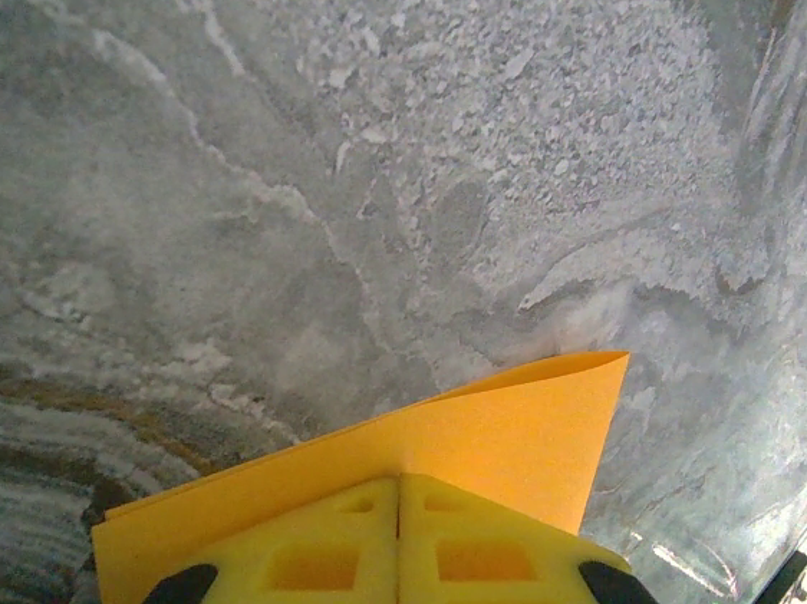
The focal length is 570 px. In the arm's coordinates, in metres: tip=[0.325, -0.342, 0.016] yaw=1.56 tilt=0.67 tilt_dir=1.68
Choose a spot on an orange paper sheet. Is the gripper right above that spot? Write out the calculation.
Orange paper sheet: at (514, 438)
Where the gripper would land: (391, 504)
Error right in the picture ~ 0.027 m
Error up in the picture ~ 0.002 m
Picture right, in the arm's axes = (cos(yaw), sin(yaw)) = (cos(1.56), sin(1.56)) = (0.011, 1.000)
Picture up, in the arm's axes = (-sin(yaw), cos(yaw)) = (-1.000, 0.011)
Move = error right * picture right + error up * picture up = 0.027 * (0.011, 1.000) + 0.002 * (-1.000, 0.011) = (-0.002, 0.027) m
Target = tip + move = (0.325, -0.342) + (-0.002, 0.027) = (0.323, -0.315) m
Distance to move = sqrt((-0.002)**2 + 0.027**2) = 0.027 m
Lined up (within 0.02 m)? 0.027 >= 0.02, so no
